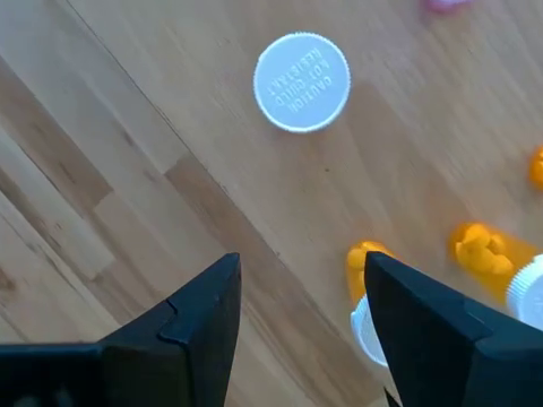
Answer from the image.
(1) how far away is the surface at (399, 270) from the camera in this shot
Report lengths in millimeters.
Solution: 90 mm
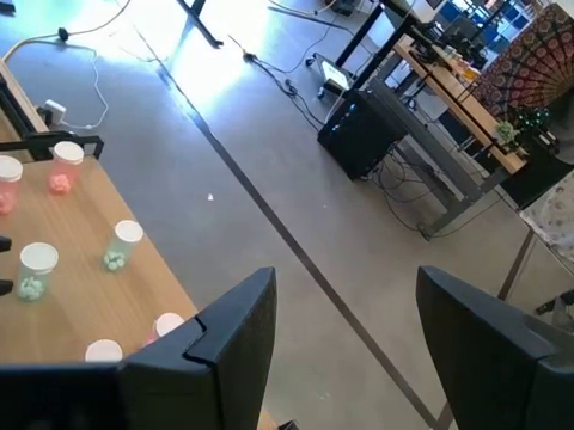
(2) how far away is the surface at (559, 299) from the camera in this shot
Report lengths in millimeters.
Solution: 3043 mm
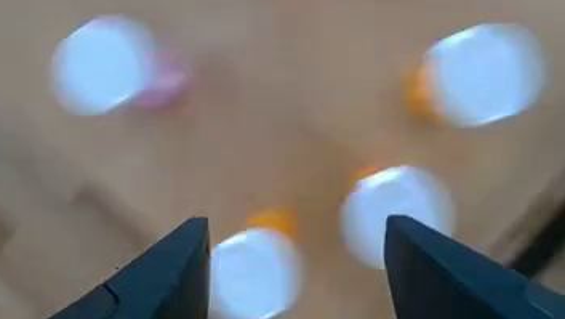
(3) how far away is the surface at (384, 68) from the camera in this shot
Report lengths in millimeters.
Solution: 209 mm
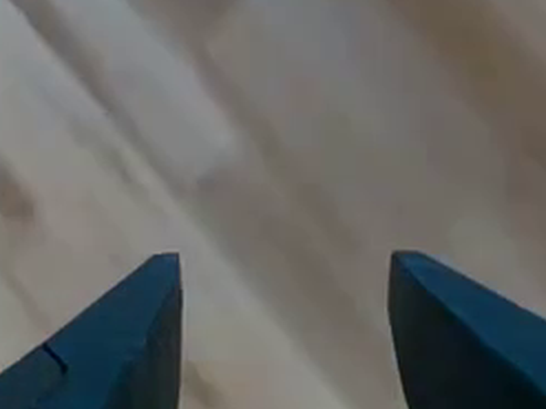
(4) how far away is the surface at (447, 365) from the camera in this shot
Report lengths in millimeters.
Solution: 88 mm
